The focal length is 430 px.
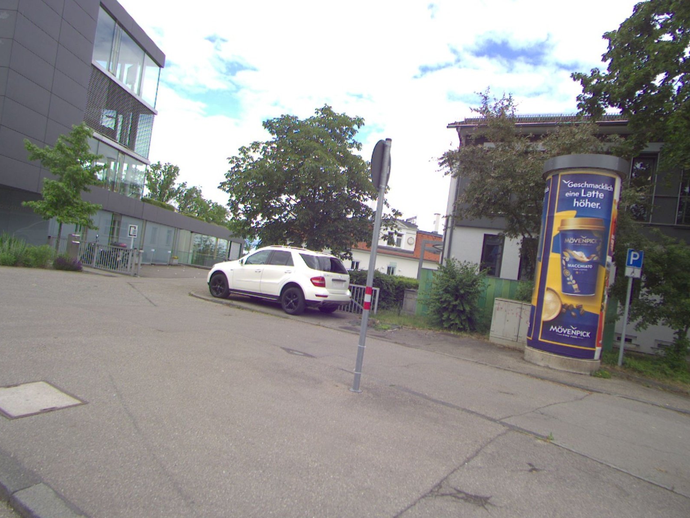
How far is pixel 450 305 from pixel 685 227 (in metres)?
8.76

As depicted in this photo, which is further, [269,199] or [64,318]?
[269,199]

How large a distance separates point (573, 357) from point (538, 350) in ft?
2.17

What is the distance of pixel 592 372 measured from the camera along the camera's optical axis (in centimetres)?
808

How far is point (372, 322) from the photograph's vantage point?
11.6 meters

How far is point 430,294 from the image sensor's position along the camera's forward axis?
13.1m

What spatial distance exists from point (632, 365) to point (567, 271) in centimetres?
381

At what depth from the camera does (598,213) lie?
8147mm

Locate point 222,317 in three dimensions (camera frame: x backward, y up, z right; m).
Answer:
(-9.69, -1.28, -2.75)

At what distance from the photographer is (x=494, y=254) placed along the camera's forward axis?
70.8 feet

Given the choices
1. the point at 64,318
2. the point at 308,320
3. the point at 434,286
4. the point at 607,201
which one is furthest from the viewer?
the point at 434,286

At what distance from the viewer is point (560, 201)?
8533 mm

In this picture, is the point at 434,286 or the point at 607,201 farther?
the point at 434,286

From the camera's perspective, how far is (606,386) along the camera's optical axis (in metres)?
7.06

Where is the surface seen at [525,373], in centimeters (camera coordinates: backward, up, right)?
(-760, -201, 329)

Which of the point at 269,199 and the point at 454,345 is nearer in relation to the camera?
the point at 454,345

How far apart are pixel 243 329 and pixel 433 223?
4256cm

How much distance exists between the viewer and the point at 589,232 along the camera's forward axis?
26.8 feet

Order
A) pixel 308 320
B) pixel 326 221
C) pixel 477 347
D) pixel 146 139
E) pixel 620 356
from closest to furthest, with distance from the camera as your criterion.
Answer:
pixel 477 347 → pixel 308 320 → pixel 620 356 → pixel 326 221 → pixel 146 139

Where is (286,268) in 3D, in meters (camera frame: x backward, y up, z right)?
(-11.95, -0.25, -1.63)

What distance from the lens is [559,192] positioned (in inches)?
338

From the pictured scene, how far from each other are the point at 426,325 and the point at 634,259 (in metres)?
5.56

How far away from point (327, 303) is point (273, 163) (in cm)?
568
